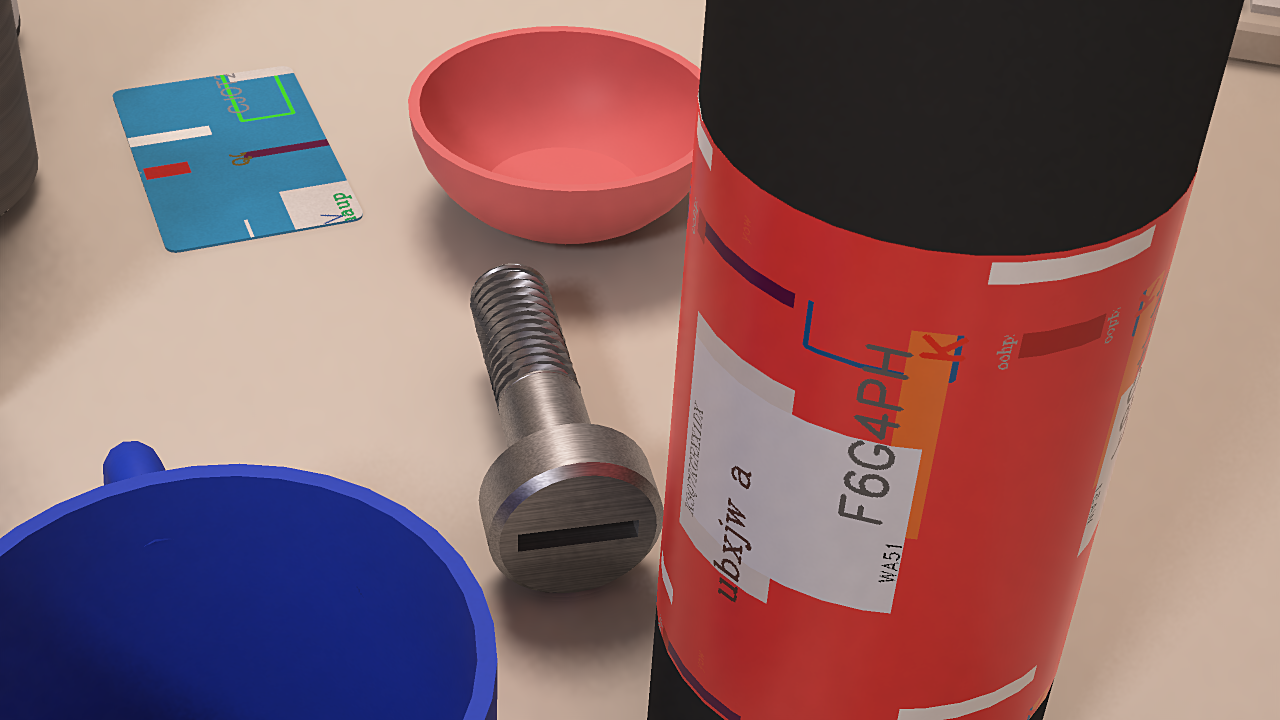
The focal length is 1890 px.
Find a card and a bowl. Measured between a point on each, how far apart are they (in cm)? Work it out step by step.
Card: pixel (233, 159), depth ≈ 53.8 cm
Bowl: pixel (559, 130), depth ≈ 54.7 cm
Difference across the image ≈ 9.3 cm
Depth difference = 54.7 - 53.8 = 0.9 cm
Total distance = √(difference across the image² + depth difference²) = √(9.3² + 0.9²) = 9.3 cm
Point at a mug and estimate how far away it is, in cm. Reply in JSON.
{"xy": [238, 603], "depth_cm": 33.1}
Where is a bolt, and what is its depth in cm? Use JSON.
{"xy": [556, 463], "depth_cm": 39.0}
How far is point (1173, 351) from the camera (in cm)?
49.2
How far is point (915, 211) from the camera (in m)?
0.257
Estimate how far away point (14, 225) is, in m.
0.509
